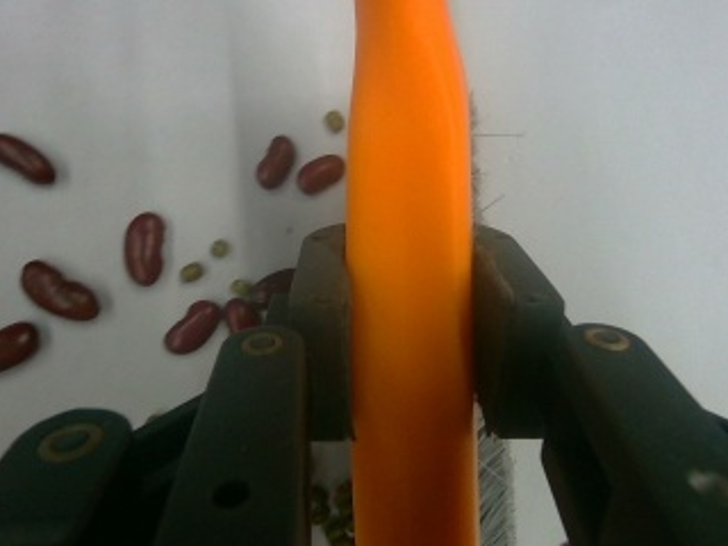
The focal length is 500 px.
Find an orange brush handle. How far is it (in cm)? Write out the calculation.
Pixel: (410, 228)
Opposite edges: (351, 273), (469, 272)
Span in pixels = √((469 − 351)² + (273 − 272)²) = 118 px
True span ≈ 2.0 cm
Distance from the camera = focal length × true span ÷ span in pixels = 500 × 2.0 ÷ 118 = 8.5 cm
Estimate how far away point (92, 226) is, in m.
0.115
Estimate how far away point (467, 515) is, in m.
0.087
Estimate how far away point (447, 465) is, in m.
0.083
